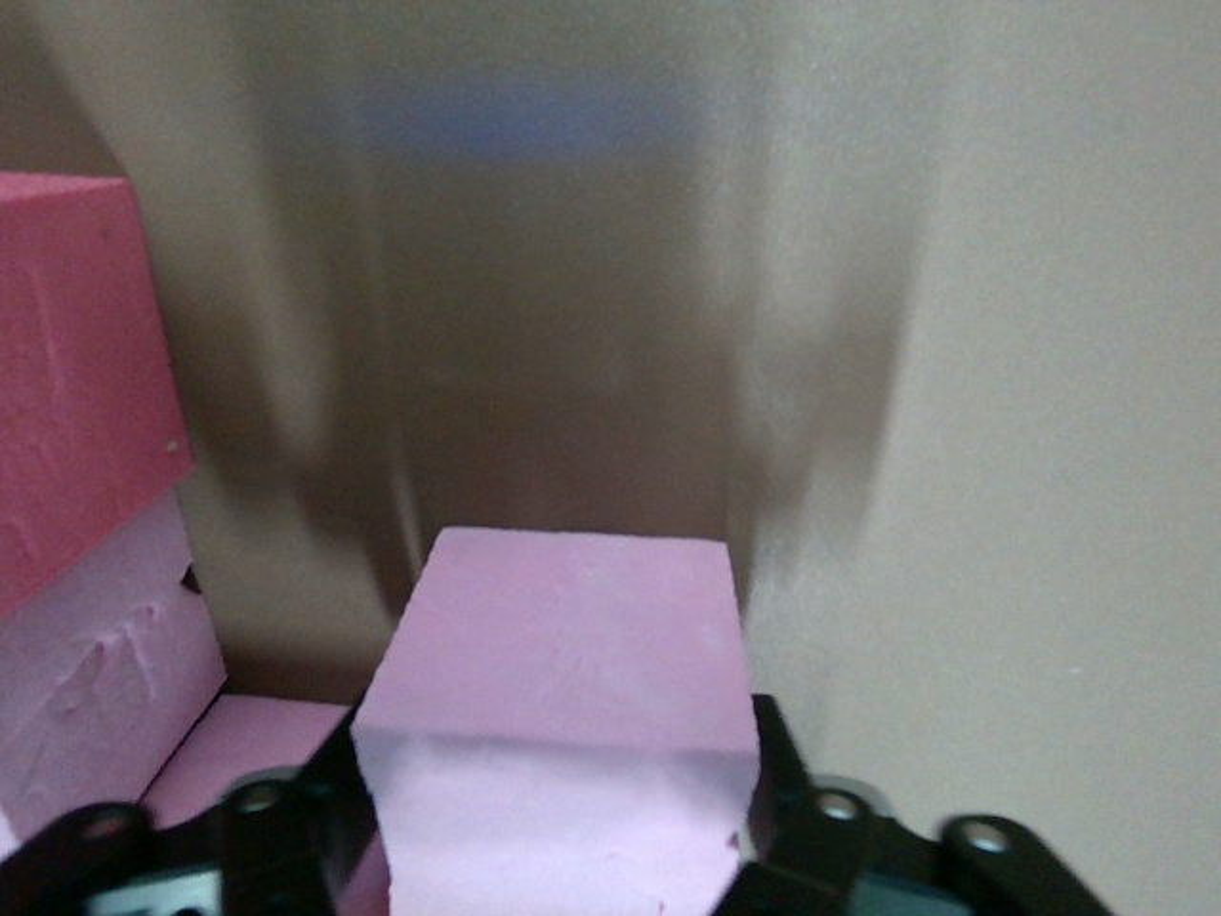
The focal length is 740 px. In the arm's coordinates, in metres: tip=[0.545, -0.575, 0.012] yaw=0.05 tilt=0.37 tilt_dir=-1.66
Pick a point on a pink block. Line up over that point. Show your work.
Pink block: at (90, 418)
Where the gripper would land: (577, 687)
Gap right in the picture ≈ -0.079 m
Gap up in the picture ≈ 0.081 m
Picture right, in the arm's axes = (cos(yaw), sin(yaw)) = (cos(0.05), sin(0.05)) = (0.999, 0.050)
Picture up, in the arm's axes = (-sin(yaw), cos(yaw)) = (-0.050, 0.999)
Move = gap right × picture right + gap up × picture up = -0.079 × (0.999, 0.050) + 0.081 × (-0.050, 0.999) = (-0.083, 0.077) m
Target = tip + move = (0.545, -0.575) + (-0.083, 0.077) = (0.462, -0.498) m
Distance to move = √((-0.083)² + 0.077²) = 0.113 m
Lined up already (within 0.02 m)? 0.113 ≥ 0.02, so no
